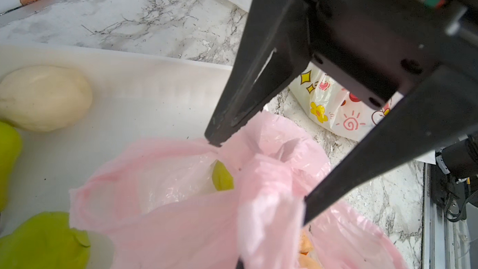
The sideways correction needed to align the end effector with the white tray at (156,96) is 14.9 centimetres to the left.
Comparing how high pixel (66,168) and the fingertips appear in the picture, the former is higher.
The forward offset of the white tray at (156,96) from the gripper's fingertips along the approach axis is 25.2 centimetres.
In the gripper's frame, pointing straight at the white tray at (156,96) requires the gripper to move down.
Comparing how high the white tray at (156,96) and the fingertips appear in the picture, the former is higher.
